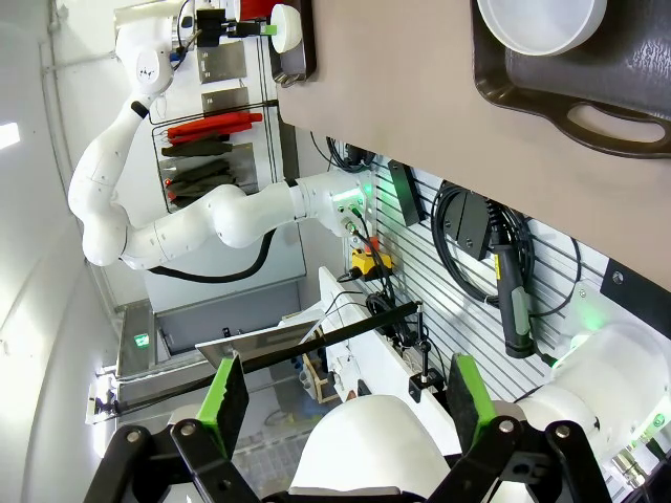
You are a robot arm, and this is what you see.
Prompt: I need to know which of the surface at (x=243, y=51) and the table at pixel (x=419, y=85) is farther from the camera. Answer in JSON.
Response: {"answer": "surface at (x=243, y=51)"}

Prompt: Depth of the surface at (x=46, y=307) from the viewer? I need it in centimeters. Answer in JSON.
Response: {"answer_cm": 244.1}

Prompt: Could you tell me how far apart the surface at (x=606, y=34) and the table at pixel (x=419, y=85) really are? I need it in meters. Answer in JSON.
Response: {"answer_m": 0.262}

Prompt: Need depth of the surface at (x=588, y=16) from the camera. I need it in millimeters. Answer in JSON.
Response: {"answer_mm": 162}

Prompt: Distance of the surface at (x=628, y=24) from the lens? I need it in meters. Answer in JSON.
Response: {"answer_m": 0.173}

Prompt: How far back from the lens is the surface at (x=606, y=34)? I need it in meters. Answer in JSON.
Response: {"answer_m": 0.194}

